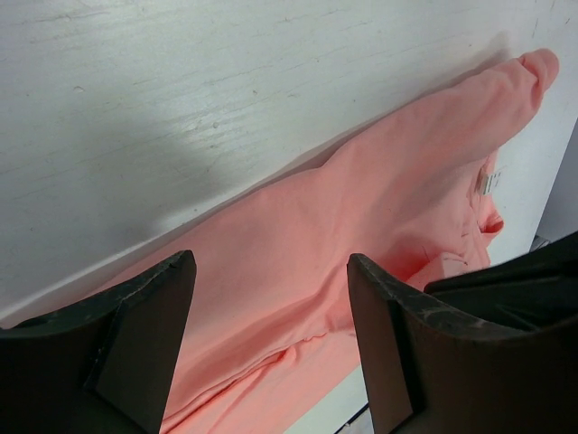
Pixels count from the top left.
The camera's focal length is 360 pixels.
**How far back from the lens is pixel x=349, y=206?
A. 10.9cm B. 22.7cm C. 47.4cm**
B

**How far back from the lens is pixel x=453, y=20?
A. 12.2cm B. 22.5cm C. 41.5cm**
B

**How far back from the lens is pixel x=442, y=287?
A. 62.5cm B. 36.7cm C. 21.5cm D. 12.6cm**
C

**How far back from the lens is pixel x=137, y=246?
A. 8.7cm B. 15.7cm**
B

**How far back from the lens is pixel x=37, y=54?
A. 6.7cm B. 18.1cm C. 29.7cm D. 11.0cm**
D

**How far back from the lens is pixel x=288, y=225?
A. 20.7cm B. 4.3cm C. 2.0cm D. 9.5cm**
A

